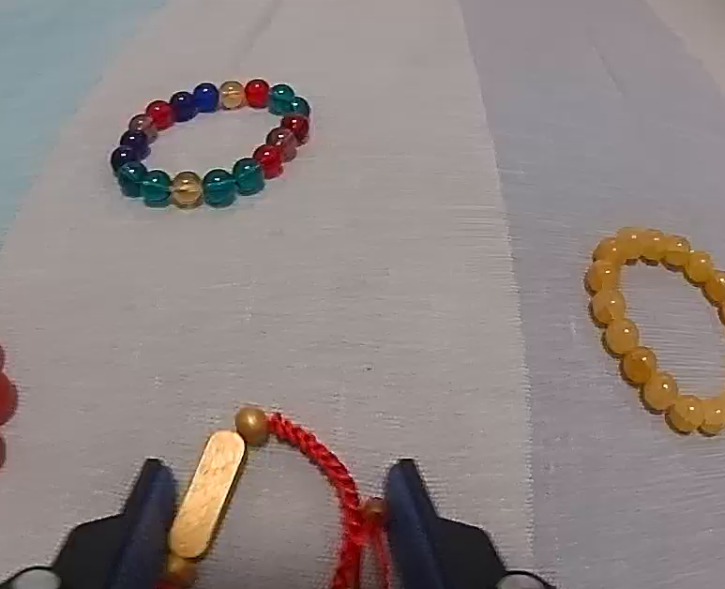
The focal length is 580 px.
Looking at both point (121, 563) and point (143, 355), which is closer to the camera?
point (121, 563)

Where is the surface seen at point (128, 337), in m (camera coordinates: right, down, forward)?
(-0.059, 0.010, 0.137)

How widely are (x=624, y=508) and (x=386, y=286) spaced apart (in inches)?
3.32

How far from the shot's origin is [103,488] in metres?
0.11

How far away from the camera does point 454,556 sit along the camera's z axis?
85 millimetres

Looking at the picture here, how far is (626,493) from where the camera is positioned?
0.415 ft

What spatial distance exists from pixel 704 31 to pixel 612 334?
11.91 inches

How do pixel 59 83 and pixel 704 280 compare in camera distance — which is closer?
pixel 704 280

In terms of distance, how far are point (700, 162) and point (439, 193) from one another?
127mm

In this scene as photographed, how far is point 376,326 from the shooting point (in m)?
0.15

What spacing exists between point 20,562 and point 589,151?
0.22 m

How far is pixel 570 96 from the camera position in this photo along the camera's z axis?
0.22m

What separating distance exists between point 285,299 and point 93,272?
55mm

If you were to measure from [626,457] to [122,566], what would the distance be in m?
0.12

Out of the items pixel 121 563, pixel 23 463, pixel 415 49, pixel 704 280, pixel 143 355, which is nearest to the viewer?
pixel 121 563

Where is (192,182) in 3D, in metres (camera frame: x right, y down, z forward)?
(-0.049, -0.033, 0.161)

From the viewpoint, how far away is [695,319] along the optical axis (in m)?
0.16

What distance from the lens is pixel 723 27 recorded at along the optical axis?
0.33 metres

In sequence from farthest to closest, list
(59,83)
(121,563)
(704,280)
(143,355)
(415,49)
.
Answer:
1. (415,49)
2. (59,83)
3. (704,280)
4. (143,355)
5. (121,563)

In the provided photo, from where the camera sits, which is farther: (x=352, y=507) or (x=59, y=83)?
(x=59, y=83)

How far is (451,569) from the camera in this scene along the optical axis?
0.268 ft

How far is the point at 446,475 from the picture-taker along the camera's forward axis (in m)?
0.12

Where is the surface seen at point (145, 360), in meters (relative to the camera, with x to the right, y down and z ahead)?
(-0.053, 0.016, 0.134)
